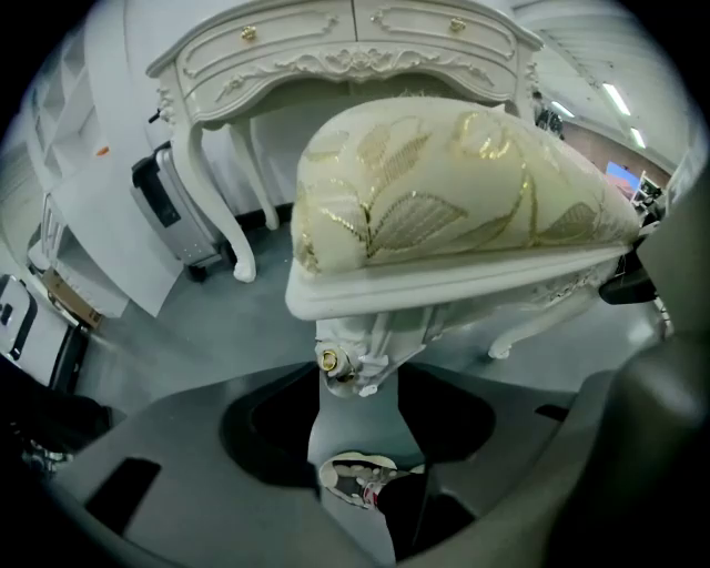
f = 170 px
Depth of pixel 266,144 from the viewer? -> 22.1 inches.
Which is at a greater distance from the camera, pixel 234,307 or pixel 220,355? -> Pixel 234,307.
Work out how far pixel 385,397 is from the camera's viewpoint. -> 13.1 inches.
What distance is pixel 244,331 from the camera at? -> 18.5 inches.
